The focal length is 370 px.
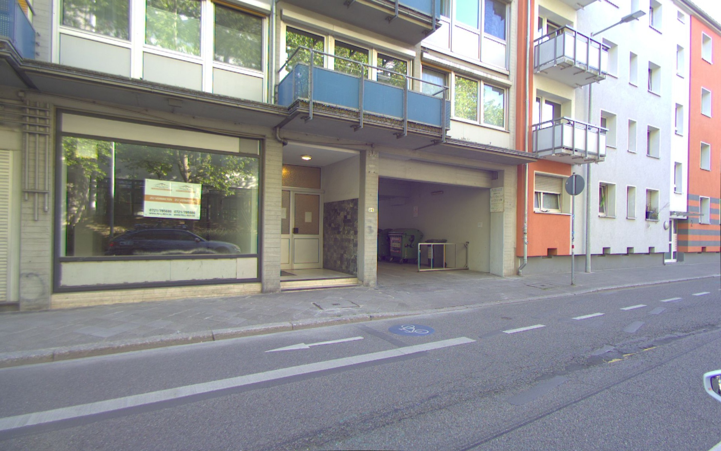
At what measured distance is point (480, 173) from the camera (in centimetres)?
1238

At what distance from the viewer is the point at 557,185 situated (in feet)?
45.3

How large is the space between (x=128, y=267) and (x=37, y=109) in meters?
2.91

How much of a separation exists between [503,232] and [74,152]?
1135 centimetres

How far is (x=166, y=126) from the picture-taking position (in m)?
7.24

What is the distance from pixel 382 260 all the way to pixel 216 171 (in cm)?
748

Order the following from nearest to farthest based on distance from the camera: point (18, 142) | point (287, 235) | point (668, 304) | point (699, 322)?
point (18, 142), point (699, 322), point (668, 304), point (287, 235)

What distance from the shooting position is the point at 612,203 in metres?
15.3

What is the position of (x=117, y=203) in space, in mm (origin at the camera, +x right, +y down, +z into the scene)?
(-12306, -1196, 18488)

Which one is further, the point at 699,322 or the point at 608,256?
the point at 608,256

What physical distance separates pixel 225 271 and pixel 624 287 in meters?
10.6

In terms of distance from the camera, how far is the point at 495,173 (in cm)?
1230

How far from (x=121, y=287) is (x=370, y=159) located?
19.9 ft

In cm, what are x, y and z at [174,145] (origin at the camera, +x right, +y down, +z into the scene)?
(-377, -159, 740)

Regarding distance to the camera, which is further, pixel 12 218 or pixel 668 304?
pixel 668 304

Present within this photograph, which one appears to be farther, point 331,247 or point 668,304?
point 331,247

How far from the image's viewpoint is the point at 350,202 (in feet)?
32.2

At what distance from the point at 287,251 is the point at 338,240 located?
1.61 meters

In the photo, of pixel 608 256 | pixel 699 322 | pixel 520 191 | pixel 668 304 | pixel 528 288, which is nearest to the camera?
pixel 699 322

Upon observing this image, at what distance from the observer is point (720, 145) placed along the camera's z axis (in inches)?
831

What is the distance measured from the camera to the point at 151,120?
23.3 ft

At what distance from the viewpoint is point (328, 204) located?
11152mm

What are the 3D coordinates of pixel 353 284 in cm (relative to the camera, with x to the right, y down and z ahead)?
(-25, 136, 930)
